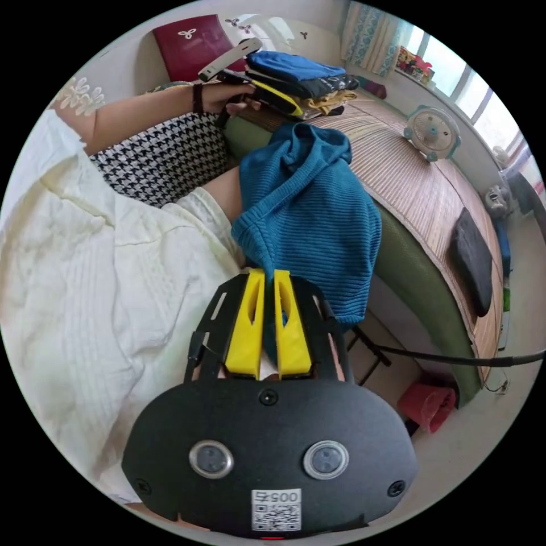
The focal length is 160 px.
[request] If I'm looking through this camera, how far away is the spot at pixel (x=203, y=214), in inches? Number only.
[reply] 8.7
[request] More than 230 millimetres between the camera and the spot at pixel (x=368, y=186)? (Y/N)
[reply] Y
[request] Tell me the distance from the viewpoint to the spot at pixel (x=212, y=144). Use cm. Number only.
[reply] 41.4
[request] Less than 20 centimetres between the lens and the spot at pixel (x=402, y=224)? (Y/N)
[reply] N
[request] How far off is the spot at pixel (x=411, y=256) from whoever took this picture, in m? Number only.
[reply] 0.313
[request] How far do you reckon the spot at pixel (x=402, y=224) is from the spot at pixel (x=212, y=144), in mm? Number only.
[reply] 634
